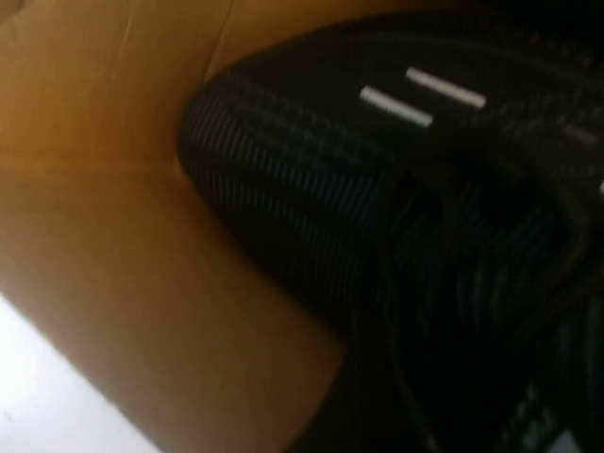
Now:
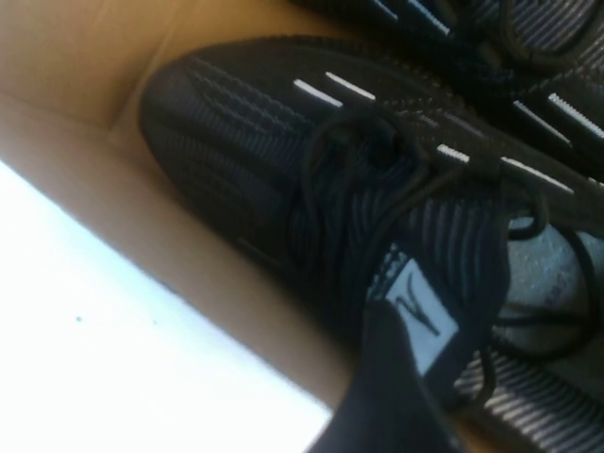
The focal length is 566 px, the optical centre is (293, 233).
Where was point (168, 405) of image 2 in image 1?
out of view
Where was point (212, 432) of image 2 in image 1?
out of view
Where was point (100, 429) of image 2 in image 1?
out of view
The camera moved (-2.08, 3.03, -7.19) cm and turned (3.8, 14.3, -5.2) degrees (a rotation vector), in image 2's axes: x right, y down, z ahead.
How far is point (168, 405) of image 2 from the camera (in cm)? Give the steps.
In image 1: out of view, so can't triangulate
Depth by eye ≈ 31.3 cm
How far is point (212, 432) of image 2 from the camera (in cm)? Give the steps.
In image 1: out of view, so can't triangulate
Depth by eye ≈ 30.4 cm
